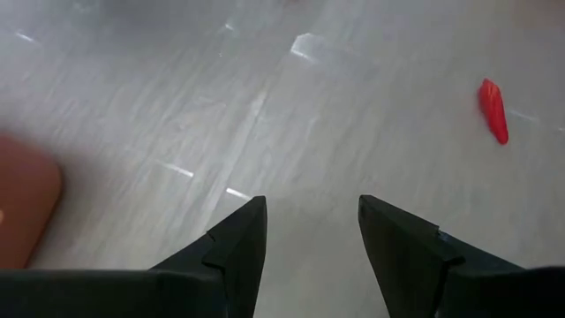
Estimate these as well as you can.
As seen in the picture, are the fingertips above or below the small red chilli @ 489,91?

Below.

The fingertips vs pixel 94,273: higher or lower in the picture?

Higher.

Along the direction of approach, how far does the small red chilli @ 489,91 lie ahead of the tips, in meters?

About 0.160 m.

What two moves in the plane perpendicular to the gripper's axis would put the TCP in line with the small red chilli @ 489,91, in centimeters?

17.0 cm right, 2.8 cm up.

